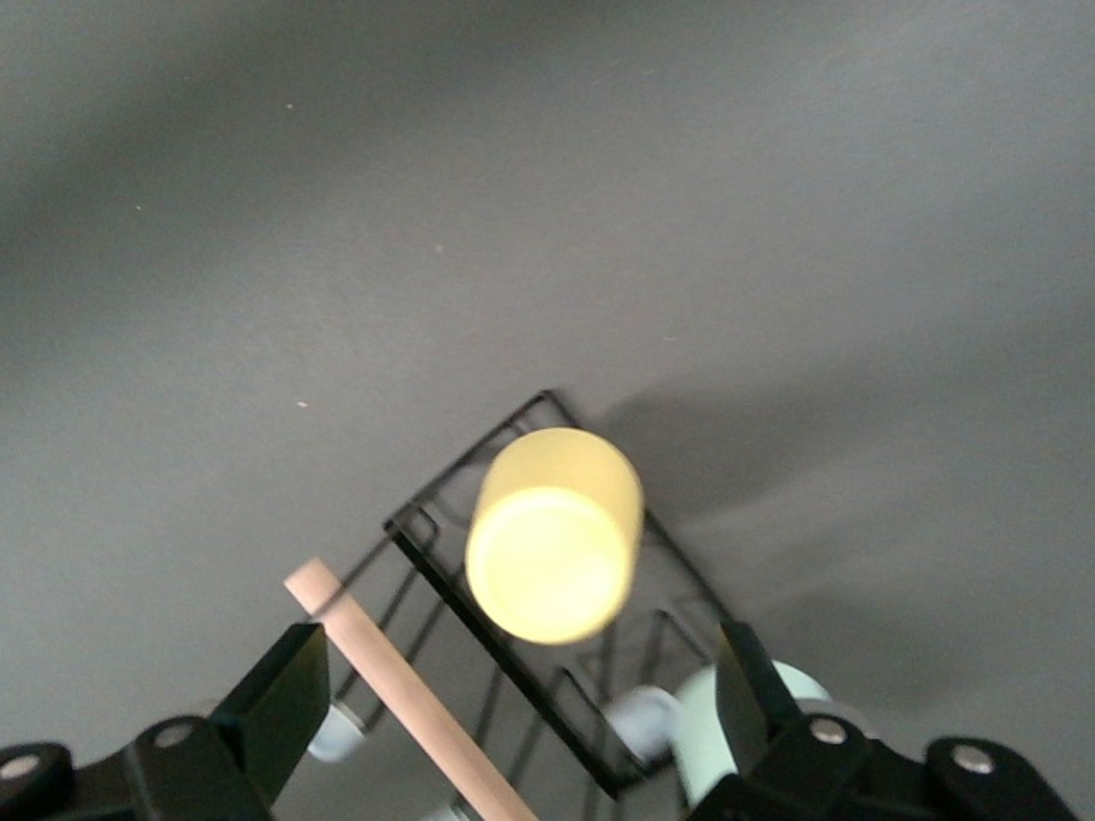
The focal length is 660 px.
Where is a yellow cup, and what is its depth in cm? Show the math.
Position in the image: (548, 539)
Opposite edges: (472, 517), (637, 554)
Size in the image = sqrt((637 - 472)^2 + (554 - 517)^2) = 169 px
Real size: about 5.9 cm
Depth = focal length * real size / size in the image = 660 * 5.9 / 169 = 23.0 cm
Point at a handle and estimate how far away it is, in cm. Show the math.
Position in the image: (394, 686)
Opposite edges: (393, 714), (427, 686)
Size in the image = sqrt((427 - 393)^2 + (714 - 686)^2) = 44 px
Real size: about 1.4 cm
Depth = focal length * real size / size in the image = 660 * 1.4 / 44 = 21.0 cm
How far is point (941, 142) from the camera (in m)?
0.32
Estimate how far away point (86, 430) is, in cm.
42.2
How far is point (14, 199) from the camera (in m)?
0.40
